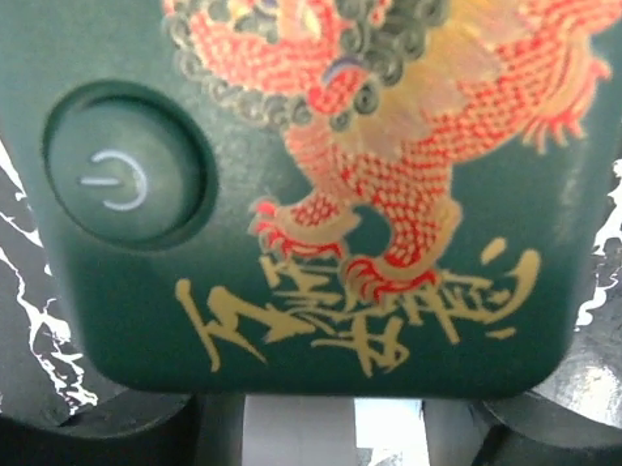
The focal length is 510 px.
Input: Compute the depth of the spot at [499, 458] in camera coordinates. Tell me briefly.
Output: 6.3 cm or so.
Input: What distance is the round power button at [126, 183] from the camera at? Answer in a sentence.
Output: I'd estimate 4.5 cm.
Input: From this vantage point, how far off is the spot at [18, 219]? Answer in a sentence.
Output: It's about 15.3 cm away.
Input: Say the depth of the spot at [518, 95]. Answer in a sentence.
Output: Its depth is about 4.0 cm.
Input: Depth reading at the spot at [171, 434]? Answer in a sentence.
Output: I'd estimate 6.4 cm.
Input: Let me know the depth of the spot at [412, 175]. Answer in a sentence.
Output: It's about 4.4 cm away.
